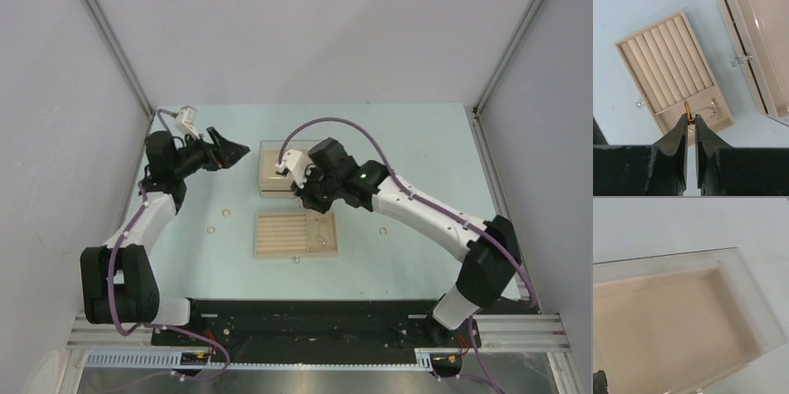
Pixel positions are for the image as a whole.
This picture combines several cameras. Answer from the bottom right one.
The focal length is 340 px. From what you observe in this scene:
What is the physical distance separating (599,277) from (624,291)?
55 mm

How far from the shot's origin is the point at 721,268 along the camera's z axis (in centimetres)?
45.3

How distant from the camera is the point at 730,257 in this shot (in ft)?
1.447

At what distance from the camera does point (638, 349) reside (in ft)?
1.151

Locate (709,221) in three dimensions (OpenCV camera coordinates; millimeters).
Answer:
(32, -129, 617)

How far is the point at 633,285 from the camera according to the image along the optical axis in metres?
0.372

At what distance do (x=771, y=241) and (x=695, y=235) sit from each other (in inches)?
8.30

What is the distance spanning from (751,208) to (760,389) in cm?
39.9

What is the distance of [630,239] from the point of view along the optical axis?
48.4 cm

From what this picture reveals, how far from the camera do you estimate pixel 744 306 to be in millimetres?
443

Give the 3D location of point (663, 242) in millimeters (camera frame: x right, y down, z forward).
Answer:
(-40, -78, 521)

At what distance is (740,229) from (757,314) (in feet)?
0.920

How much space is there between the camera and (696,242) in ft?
1.864

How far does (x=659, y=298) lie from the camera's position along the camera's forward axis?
402 millimetres

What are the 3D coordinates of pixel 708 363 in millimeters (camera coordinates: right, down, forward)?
(20, 80, 395)

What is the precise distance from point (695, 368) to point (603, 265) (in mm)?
154

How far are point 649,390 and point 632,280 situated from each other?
11.3 cm

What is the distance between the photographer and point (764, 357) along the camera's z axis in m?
0.528
